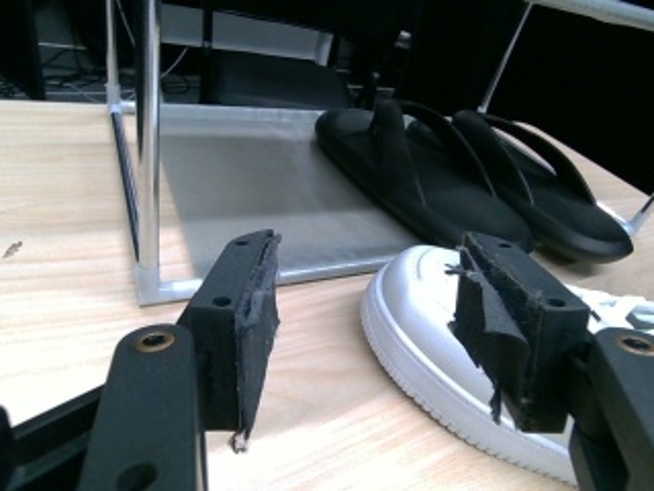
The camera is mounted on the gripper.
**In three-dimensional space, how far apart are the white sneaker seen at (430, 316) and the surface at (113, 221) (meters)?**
0.218 m

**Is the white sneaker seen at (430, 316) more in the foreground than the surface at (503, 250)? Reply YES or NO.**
NO

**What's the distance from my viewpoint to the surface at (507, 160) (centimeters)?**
39.6 cm

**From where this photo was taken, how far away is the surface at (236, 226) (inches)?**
12.6 in

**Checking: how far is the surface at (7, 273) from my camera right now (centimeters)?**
24.9 cm

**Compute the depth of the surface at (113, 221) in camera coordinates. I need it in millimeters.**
301 mm

